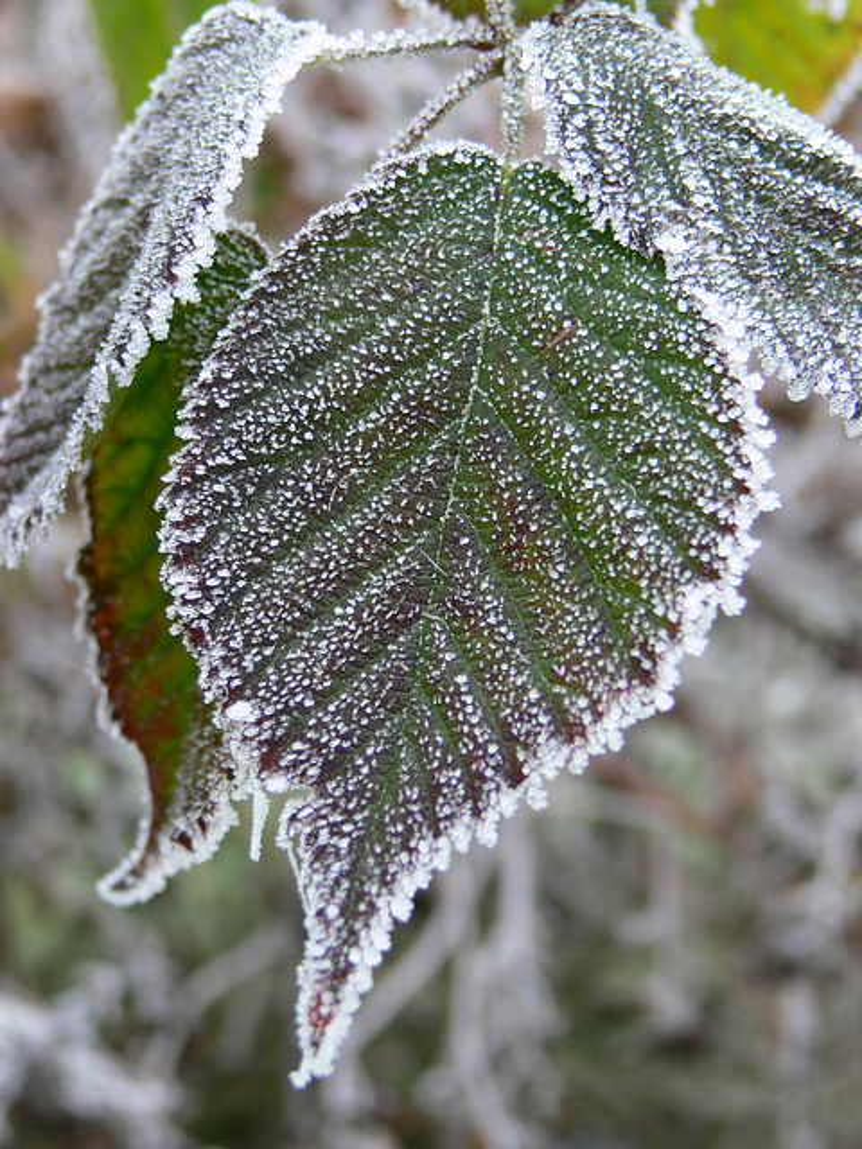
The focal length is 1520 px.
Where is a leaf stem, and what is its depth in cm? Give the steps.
Location: (408, 43)
Opposite edges: (318, 58), (496, 36)
Apparent size = sqrt((496 - 318)^2 + (58 - 36)^2) = 179 px
Real size: about 1.4 cm
Distance from the camera = focal length * real size / apparent size = 1520 * 1.4 / 179 = 11.9 cm
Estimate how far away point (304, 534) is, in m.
0.11
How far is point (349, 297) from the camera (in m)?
0.11
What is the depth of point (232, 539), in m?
0.11
